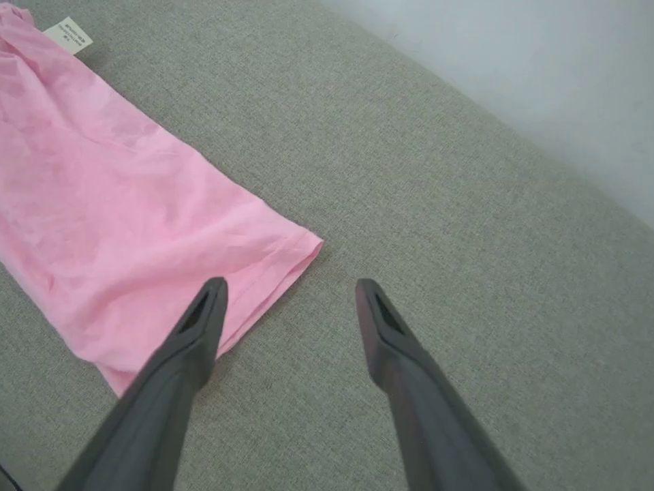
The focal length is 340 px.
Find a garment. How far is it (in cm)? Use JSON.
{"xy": [113, 220], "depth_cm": 23.4}
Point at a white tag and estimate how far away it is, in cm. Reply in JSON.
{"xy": [65, 33], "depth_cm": 29.6}
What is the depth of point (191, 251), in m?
0.226
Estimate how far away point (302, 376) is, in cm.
23.0
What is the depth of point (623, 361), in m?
0.252
